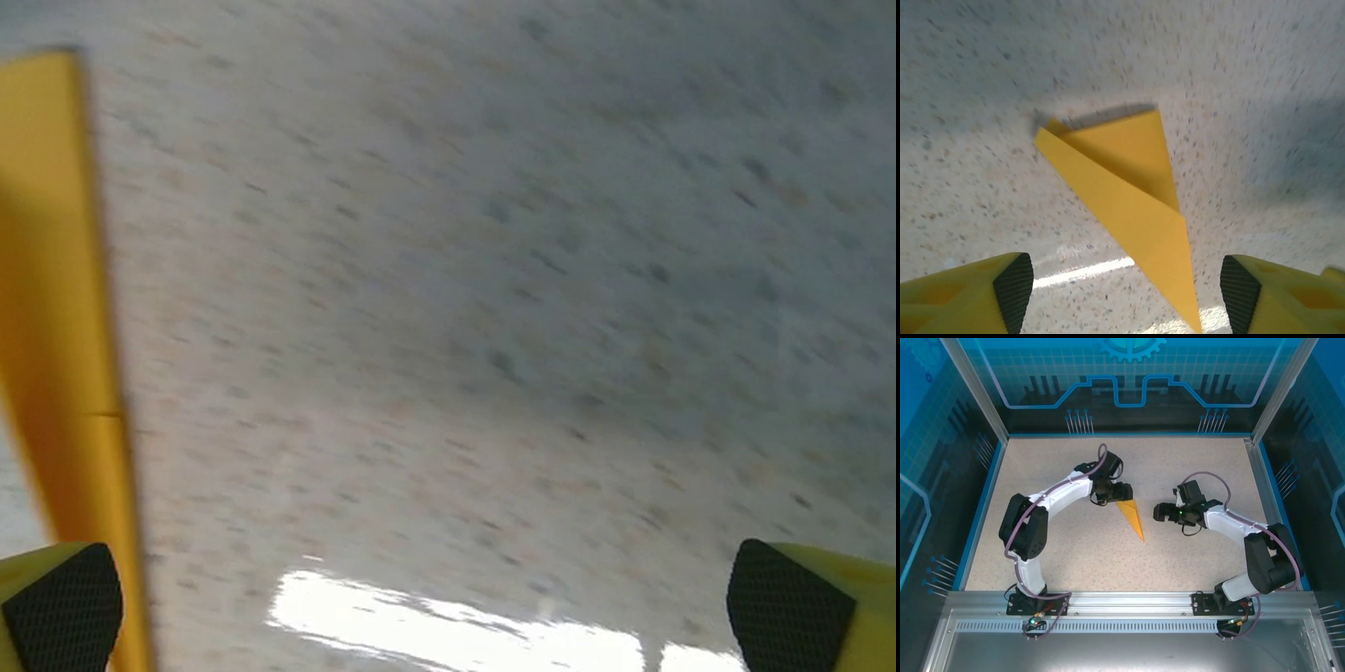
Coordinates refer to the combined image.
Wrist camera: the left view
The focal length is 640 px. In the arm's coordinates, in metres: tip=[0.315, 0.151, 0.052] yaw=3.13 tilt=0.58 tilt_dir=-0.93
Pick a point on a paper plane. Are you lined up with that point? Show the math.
Paper plane: at (48, 317)
Going straight down, the gripper lands at: (502, 502)
Offset right in the image ≈ -0.131 m
Offset up in the image ≈ 0.040 m
Image right, in the arm's axes = (cos(yaw), sin(yaw)) = (cos(3.13), sin(3.13)) = (-1.000, 0.012)
Image up, in the arm's axes = (-sin(yaw), cos(yaw)) = (-0.012, -1.000)
Move = offset right × image right + offset up × image up = -0.131 × (-1.000, 0.012) + 0.040 × (-0.012, -1.000) = (0.131, -0.042) m
New position = tip + move = (0.315, 0.151) + (0.131, -0.042) = (0.446, 0.109) m
Length of the move = √(0.131² + (-0.042)²) = 0.138 m
Lined up (within 0.02 m)? 0.138 ≥ 0.02, so no
